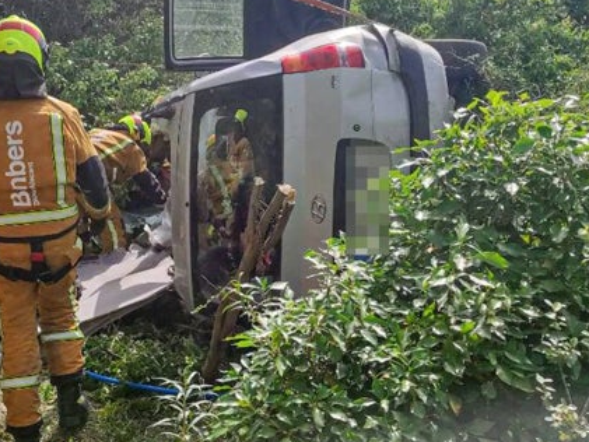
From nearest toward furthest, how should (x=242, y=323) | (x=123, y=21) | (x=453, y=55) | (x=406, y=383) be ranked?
(x=406, y=383) < (x=242, y=323) < (x=453, y=55) < (x=123, y=21)

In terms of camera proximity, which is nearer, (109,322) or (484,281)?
(484,281)

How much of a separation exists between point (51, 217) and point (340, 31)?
1.74 meters

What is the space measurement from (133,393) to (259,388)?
168 cm

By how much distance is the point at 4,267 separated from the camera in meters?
3.36

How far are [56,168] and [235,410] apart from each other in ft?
4.89

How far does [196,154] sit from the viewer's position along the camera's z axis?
167 inches

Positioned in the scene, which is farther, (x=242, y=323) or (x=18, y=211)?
(x=242, y=323)

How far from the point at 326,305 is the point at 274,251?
1223 millimetres

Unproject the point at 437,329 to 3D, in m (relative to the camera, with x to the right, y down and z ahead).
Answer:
(0.45, 0.35, 2.49)

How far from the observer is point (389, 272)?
292 centimetres

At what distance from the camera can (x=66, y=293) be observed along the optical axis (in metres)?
3.58

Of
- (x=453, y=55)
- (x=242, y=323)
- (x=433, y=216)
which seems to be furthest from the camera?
(x=453, y=55)

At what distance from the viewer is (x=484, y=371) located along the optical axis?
8.16 feet

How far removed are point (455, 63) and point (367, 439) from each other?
3.31m

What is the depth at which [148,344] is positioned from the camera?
433cm

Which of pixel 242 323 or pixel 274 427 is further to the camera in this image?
pixel 242 323

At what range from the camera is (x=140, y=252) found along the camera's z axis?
5823 millimetres

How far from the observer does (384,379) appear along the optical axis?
245cm

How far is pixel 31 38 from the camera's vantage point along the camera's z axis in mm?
3362

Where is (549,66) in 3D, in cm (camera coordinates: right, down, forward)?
(243, -148, 747)

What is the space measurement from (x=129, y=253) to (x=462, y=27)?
15.5 ft

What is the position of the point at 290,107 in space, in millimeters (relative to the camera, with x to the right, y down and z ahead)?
(-21, -562, 3762)
